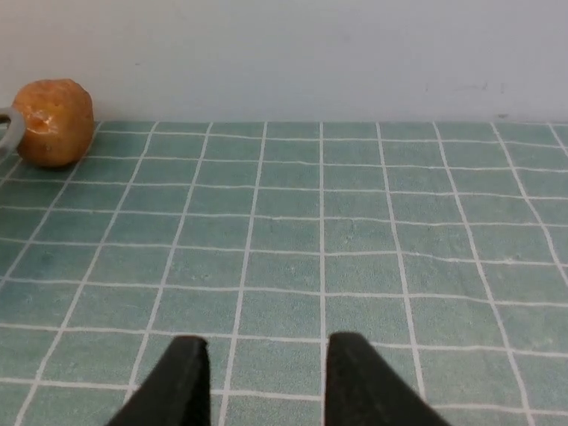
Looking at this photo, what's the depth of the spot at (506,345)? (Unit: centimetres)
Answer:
35.6cm
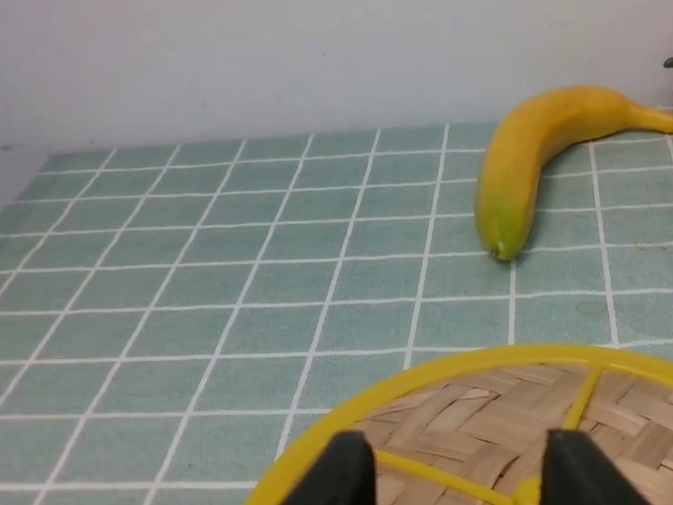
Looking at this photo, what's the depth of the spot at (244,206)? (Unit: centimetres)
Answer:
54.3cm
